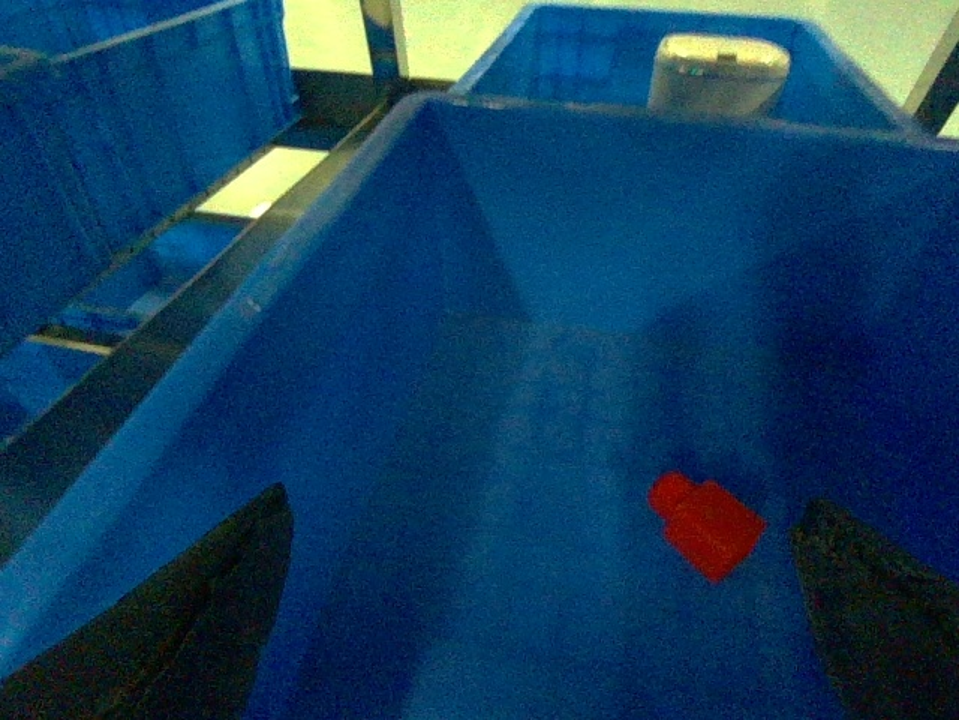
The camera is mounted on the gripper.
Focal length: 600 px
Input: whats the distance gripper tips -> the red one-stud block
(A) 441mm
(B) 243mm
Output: B
